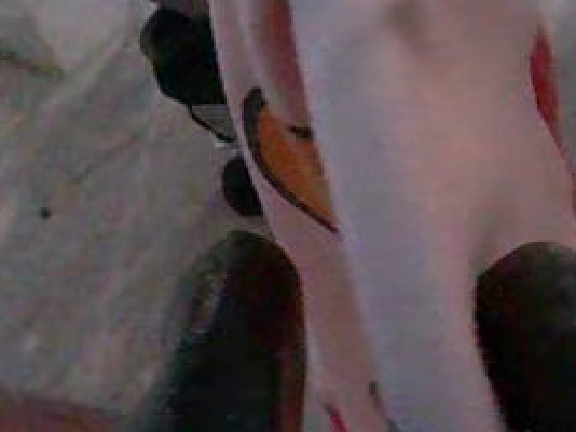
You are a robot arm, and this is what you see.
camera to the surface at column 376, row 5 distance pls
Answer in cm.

8.4 cm

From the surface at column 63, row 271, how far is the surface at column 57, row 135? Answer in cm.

15.6 cm

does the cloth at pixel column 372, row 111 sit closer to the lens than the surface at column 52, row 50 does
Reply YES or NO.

YES

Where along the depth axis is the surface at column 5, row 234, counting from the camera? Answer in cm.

93.5 cm

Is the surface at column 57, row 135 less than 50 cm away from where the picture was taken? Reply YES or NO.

NO

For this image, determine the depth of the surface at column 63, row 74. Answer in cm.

97.6 cm

